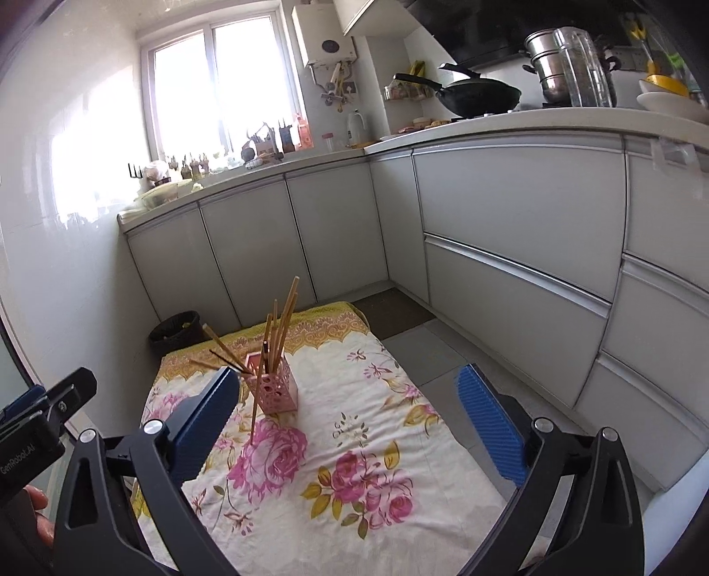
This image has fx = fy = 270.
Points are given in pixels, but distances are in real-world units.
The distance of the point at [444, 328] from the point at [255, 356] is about 33.9 inches.
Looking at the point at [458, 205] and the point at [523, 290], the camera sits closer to the point at [523, 290].
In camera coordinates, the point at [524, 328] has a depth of 25.0 inches.
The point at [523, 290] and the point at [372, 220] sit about 33.9 inches from each other.
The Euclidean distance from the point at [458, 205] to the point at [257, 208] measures 32.5 inches.
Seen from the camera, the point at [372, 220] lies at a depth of 51.9 inches.
